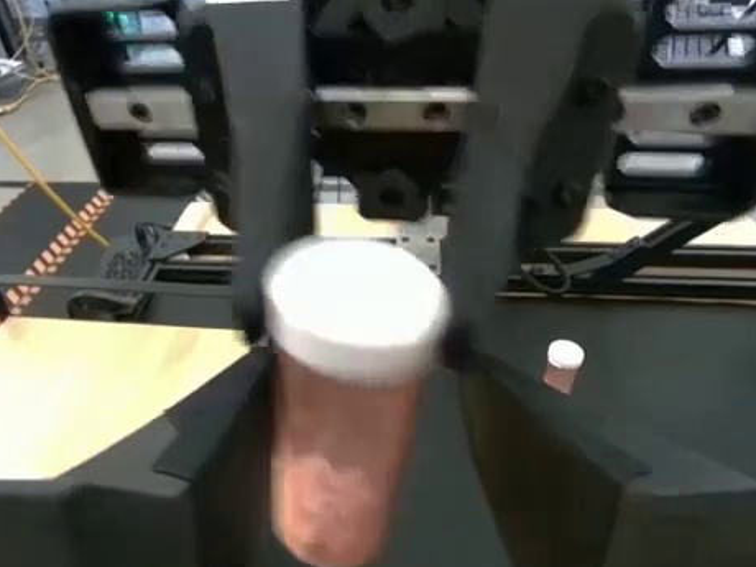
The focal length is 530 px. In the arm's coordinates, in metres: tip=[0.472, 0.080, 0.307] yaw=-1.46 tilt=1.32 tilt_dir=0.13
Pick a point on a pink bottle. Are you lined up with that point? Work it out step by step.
Pink bottle: at (355, 296)
Going straight down, the gripper lands at: (364, 378)
Error right in the image ~ -0.002 m
Error up in the image ~ -0.009 m (as if seen from straight overhead; perspective puts the point's pixel above the landing spot)
Image right, in the arm's axes = (cos(yaw), sin(yaw)) = (cos(-1.46), sin(-1.46)) = (0.111, -0.994)
Image up, in the arm's axes = (-sin(yaw), cos(yaw)) = (0.994, 0.111)
Move = error right * image right + error up * image up = -0.002 * (0.111, -0.994) + (-0.009) * (0.994, 0.111) = (-0.009, 0.001) m
Goal = tip + move = (0.472, 0.080) + (-0.009, 0.001) = (0.463, 0.081) m
Length of the move = sqrt((-0.009)**2 + 0.001**2) = 0.009 m
Lined up (within 0.02 m)? 0.009 < 0.02, so yes
